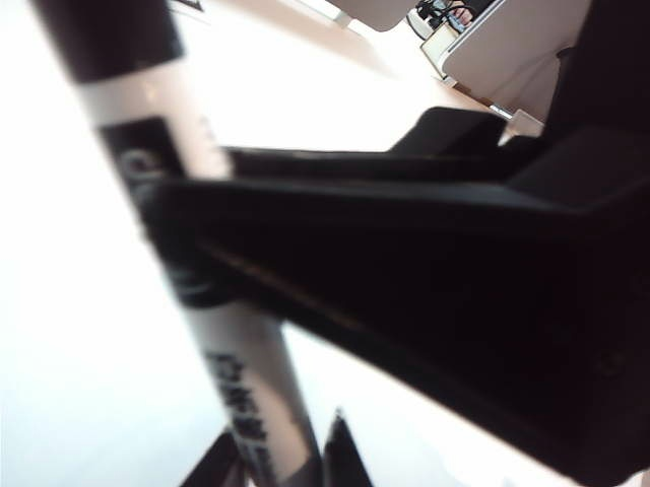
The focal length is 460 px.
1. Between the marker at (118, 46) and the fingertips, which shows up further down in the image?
the fingertips
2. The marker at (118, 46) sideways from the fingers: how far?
left by 14 mm
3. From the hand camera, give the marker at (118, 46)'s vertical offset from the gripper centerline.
up by 74 mm
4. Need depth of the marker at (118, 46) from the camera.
51 mm
